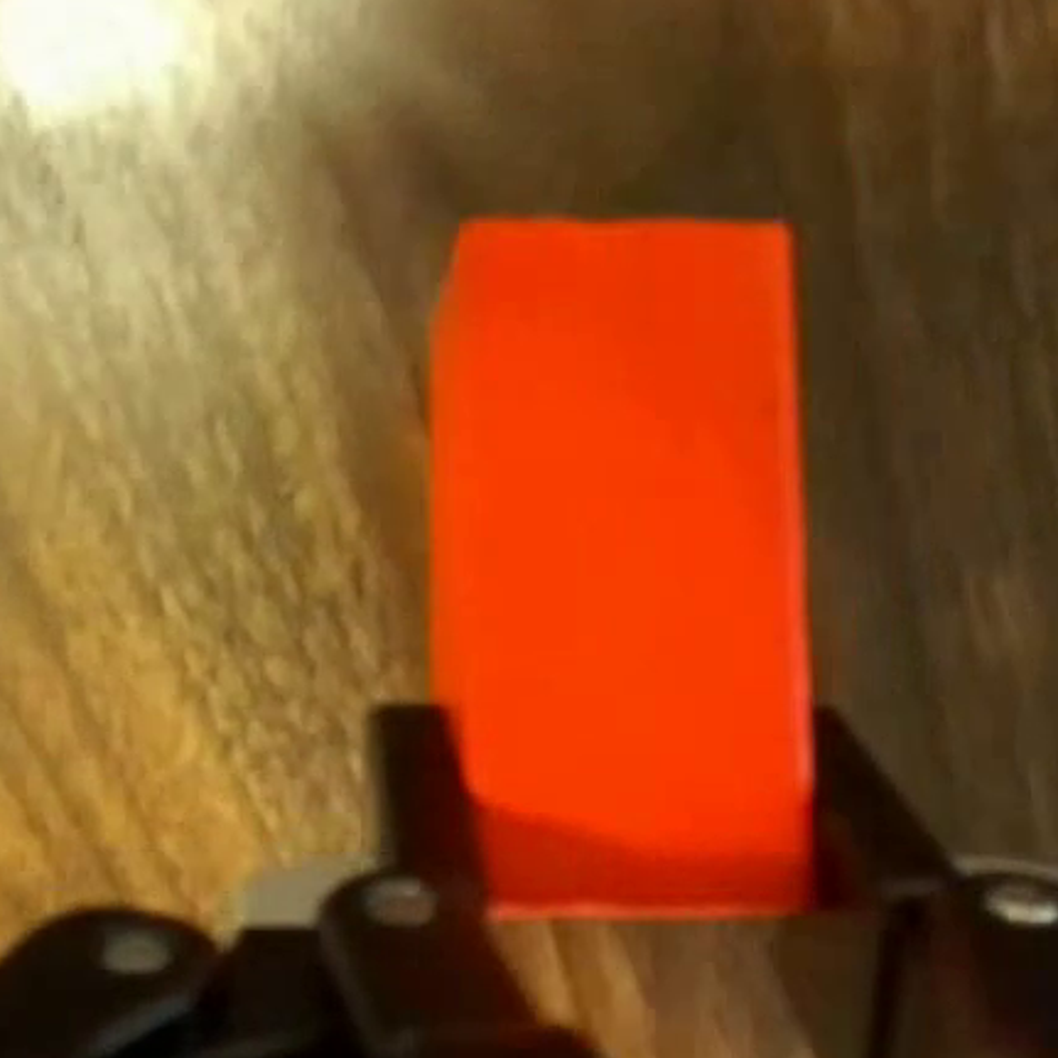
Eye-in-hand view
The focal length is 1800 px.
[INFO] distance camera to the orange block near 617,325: 15.9 centimeters
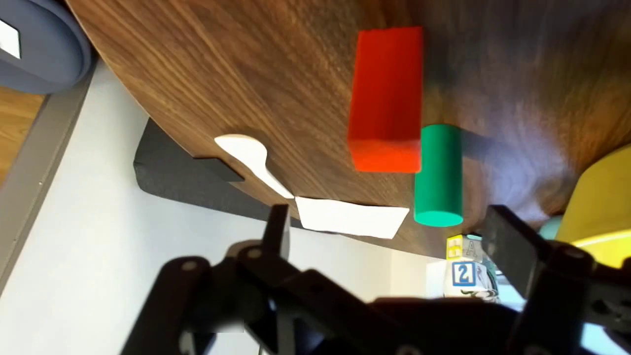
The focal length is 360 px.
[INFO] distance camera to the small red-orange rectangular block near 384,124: 15.0 centimeters
